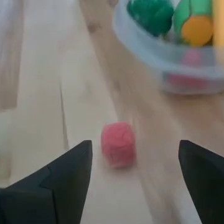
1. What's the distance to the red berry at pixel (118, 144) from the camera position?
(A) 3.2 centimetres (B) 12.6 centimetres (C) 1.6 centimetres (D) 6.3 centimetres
(B) 12.6 centimetres
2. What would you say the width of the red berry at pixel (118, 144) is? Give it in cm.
2.1 centimetres.
